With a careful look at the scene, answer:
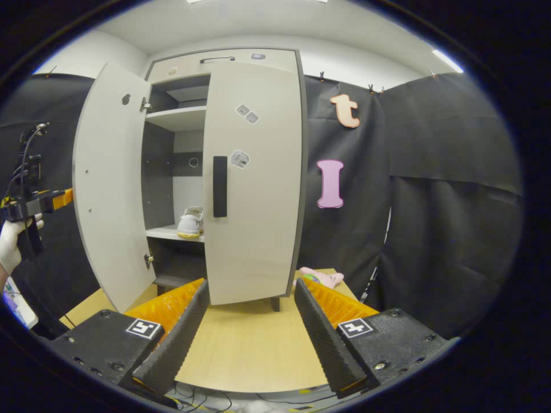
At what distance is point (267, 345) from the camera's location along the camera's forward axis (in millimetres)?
406

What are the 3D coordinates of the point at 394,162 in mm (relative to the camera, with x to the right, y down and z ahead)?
(785, -322, 986)

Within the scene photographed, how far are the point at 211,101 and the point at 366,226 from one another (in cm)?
112.0

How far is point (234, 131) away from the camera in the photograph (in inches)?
16.28

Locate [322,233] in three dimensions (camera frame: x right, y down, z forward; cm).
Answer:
(28.9, 17.9, 107.6)

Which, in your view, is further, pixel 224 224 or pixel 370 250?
pixel 370 250

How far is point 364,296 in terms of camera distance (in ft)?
3.818

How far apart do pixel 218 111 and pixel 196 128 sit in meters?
0.334

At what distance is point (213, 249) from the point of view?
0.435 m

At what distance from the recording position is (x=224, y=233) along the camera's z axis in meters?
0.441

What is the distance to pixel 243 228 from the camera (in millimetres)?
458

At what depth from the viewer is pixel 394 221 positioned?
39.77 inches

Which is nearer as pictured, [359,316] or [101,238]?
[359,316]

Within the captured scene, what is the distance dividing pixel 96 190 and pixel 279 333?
70.3 cm

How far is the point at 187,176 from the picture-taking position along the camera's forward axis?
72.5 cm

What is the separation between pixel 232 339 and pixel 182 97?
106.3 centimetres

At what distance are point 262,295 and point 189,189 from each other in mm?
571

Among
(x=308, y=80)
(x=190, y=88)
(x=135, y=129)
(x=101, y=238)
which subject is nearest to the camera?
(x=101, y=238)

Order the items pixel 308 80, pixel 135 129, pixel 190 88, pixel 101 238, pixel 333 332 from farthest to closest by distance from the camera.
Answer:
pixel 308 80 > pixel 190 88 > pixel 135 129 > pixel 101 238 > pixel 333 332

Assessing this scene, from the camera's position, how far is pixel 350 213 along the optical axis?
1069mm

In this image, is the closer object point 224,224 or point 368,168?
point 224,224

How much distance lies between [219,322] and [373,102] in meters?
1.666

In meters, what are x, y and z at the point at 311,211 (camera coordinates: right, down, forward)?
(0.212, 0.031, 1.050)
